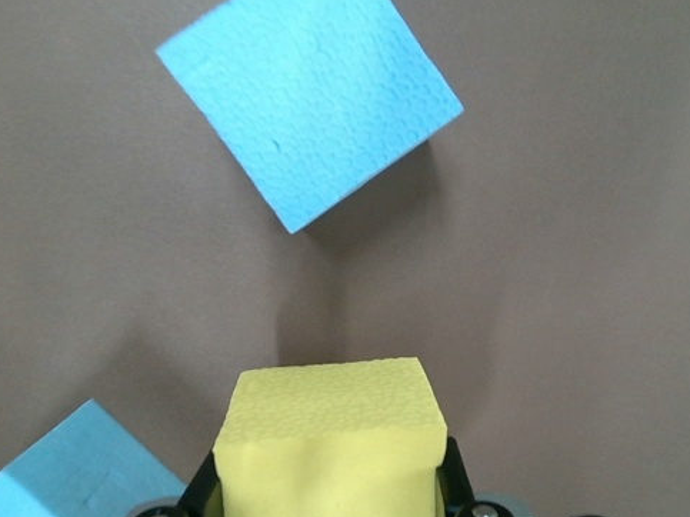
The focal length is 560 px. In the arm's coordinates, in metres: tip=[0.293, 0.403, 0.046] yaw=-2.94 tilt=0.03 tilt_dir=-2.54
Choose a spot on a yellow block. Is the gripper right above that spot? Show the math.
Yellow block: at (329, 452)
Where the gripper would land: (335, 463)
Error right in the image ~ 0.000 m
Error up in the image ~ 0.019 m
Image right, in the arm's axes = (cos(yaw), sin(yaw)) = (cos(-2.94), sin(-2.94)) = (-0.980, -0.200)
Image up, in the arm's axes = (-sin(yaw), cos(yaw)) = (0.200, -0.980)
Move = error right * image right + error up * image up = 0.000 * (-0.980, -0.200) + 0.019 * (0.200, -0.980) = (0.004, -0.019) m
Target = tip + move = (0.293, 0.403) + (0.004, -0.019) = (0.297, 0.384) m
Length of the move = sqrt(0.004**2 + (-0.019)**2) = 0.019 m
Lined up (within 0.02 m)? 0.019 < 0.02, so yes
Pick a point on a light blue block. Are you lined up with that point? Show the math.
Light blue block: at (306, 70)
Where the gripper would land: (335, 463)
Error right in the image ~ -0.006 m
Error up in the image ~ 0.111 m
Image right, in the arm's axes = (cos(yaw), sin(yaw)) = (cos(-2.94), sin(-2.94)) = (-0.980, -0.200)
Image up, in the arm's axes = (-sin(yaw), cos(yaw)) = (0.200, -0.980)
Move = error right * image right + error up * image up = -0.006 * (-0.980, -0.200) + 0.111 * (0.200, -0.980) = (0.028, -0.108) m
Target = tip + move = (0.293, 0.403) + (0.028, -0.108) = (0.321, 0.295) m
Length of the move = sqrt(0.028**2 + (-0.108)**2) = 0.112 m
Lined up (within 0.02 m)? 0.112 >= 0.02, so no
